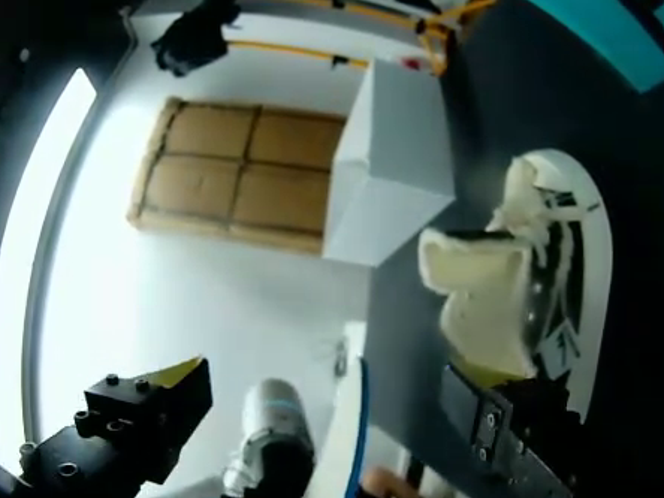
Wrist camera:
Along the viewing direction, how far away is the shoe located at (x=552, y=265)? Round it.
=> 17 cm
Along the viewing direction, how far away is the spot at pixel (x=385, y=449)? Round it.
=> 158 cm
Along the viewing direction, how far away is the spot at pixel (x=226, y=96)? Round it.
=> 181 cm
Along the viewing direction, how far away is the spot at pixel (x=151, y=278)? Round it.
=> 149 cm
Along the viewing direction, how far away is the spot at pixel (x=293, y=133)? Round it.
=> 166 cm
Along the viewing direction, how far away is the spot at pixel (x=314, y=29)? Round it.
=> 180 cm
